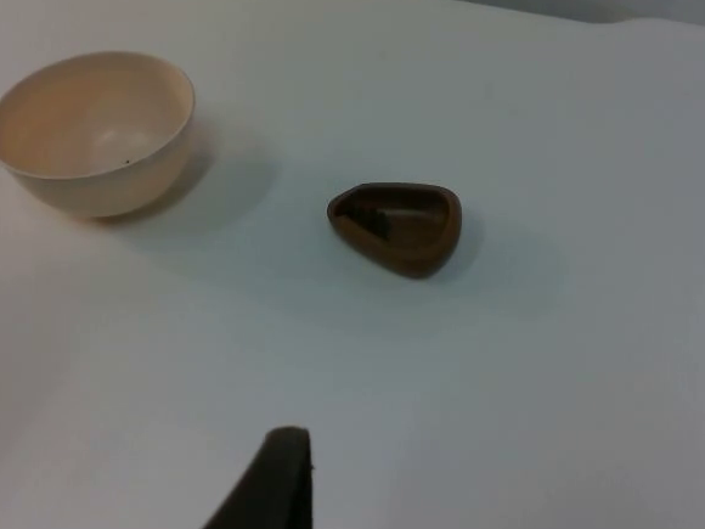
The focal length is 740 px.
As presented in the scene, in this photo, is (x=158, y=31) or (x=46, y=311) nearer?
(x=46, y=311)

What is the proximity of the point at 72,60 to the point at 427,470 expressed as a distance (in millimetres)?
409

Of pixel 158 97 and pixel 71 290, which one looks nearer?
pixel 71 290

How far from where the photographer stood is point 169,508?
40.1 centimetres

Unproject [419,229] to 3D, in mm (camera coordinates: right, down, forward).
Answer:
(47, -25, 517)

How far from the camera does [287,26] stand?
0.709 m

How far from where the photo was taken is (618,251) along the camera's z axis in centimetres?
50.6

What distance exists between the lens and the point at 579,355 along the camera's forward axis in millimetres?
452

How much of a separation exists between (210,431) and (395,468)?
11.0 centimetres

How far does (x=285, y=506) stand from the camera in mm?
90

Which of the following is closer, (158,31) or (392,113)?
(392,113)

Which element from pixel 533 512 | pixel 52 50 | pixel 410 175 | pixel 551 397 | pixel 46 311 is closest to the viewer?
pixel 533 512

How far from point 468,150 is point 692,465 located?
0.923 ft

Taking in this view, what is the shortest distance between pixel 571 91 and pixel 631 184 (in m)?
0.115

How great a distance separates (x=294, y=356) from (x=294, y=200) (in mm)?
141

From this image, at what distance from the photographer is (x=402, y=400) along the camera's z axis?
43.7cm

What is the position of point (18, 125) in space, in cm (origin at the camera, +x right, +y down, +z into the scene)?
(-24.7, -10.3, 55.1)

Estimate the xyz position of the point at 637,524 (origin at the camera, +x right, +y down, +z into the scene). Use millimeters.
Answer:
(146, 133, 383)

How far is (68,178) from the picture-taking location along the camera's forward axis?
1.615 feet

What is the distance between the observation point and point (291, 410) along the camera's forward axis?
1.432 ft

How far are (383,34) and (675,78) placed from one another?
25.4 centimetres

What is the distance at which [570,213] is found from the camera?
531 millimetres

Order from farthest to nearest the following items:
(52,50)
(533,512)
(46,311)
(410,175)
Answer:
(52,50) > (410,175) > (46,311) > (533,512)
